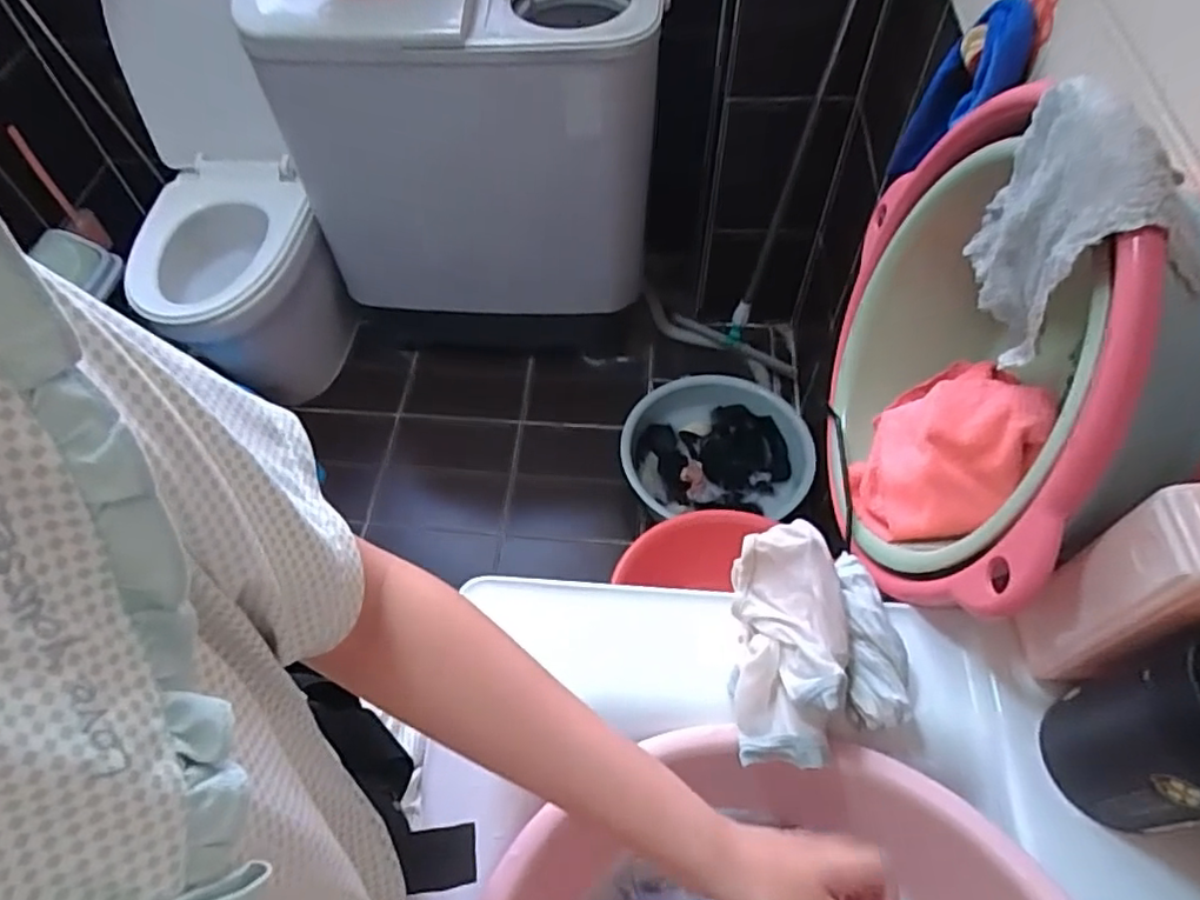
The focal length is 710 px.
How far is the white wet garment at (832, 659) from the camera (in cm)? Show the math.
Edge pixels: (804, 520), (804, 767)
Actual size ≈ 16.3 cm
Apparent size = 767 − 520 = 247 px
Depth = focal length × actual size / apparent size = 710 × 16.3 / 247 = 46.9 cm
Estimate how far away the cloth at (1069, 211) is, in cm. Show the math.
Edge pixels: (978, 304), (1172, 163)
Actual size ≈ 14.5 cm
Apparent size = √((1172 − 978)² + (304 − 163)²) = 240 px
Depth = focal length × actual size / apparent size = 710 × 14.5 / 240 = 42.9 cm
